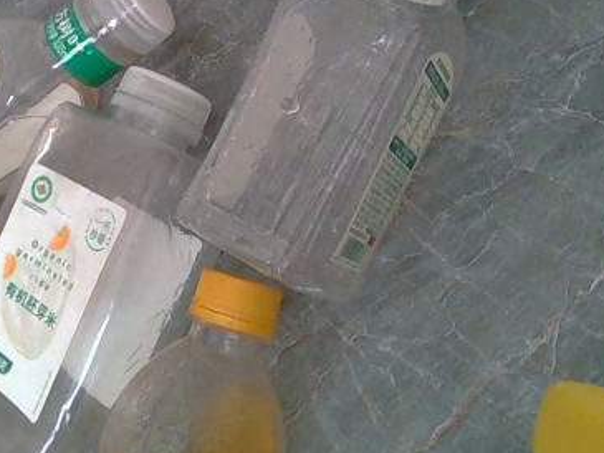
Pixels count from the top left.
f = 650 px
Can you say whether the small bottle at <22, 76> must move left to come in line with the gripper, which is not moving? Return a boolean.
False
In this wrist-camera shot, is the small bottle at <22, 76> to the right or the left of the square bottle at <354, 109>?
Left.
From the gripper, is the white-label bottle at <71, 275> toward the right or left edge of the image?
Left.
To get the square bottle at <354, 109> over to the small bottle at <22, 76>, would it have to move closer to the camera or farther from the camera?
Farther.
